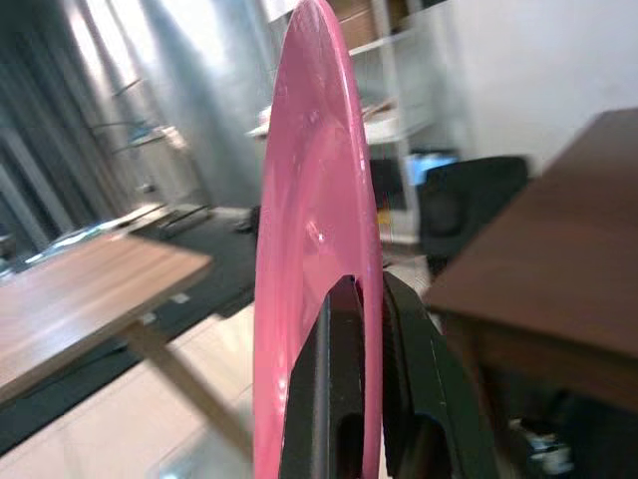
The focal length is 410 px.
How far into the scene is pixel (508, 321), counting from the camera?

The camera is 0.413 m from pixel (508, 321).

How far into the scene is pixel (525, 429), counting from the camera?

The camera is 0.887 m from pixel (525, 429).

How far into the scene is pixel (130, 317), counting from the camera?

The camera is 0.630 m from pixel (130, 317).

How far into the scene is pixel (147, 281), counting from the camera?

The camera is 0.739 m from pixel (147, 281).

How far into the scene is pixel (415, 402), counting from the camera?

The camera is 0.064 m from pixel (415, 402).

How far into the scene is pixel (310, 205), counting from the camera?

The camera is 0.172 m from pixel (310, 205).

